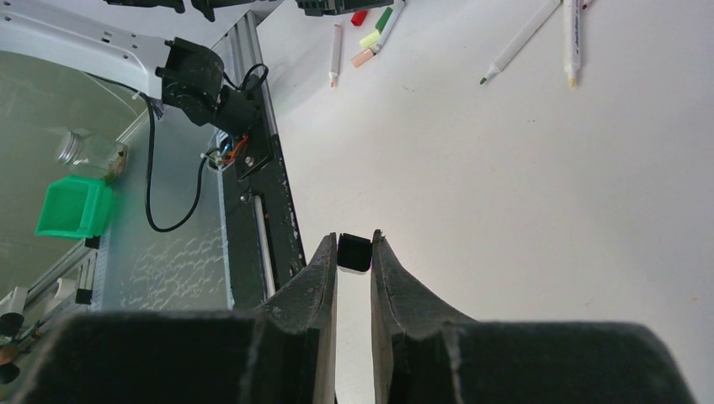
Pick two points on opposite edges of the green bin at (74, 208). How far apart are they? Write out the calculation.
Physical size ≈ 13.0 cm
Opposite edges: (71, 238), (80, 176)
Apparent size = √((80 - 71)² + (238 - 176)²) = 63 px
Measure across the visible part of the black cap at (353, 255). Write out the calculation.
Physical size ≈ 1.5 cm
Opposite edges: (351, 272), (356, 235)
Apparent size = √((356 - 351)² + (272 - 235)²) = 37 px
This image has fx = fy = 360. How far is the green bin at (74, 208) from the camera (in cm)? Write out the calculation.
Distance = focal length · physical size / apparent size = 360 · 13.0 / 63 = 74.3 cm
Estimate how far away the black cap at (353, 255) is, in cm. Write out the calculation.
Distance = focal length · physical size / apparent size = 360 · 1.5 / 37 = 14.6 cm
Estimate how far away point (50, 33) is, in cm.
40.3
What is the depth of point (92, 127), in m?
0.958
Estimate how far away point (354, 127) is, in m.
0.448
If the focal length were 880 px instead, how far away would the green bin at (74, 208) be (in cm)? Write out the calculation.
Distance = focal length · physical size / apparent size = 880 · 13.0 / 63 = 181.6 cm
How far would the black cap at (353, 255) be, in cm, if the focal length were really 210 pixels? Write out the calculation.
Distance = focal length · physical size / apparent size = 210 · 1.5 / 37 = 8.5 cm
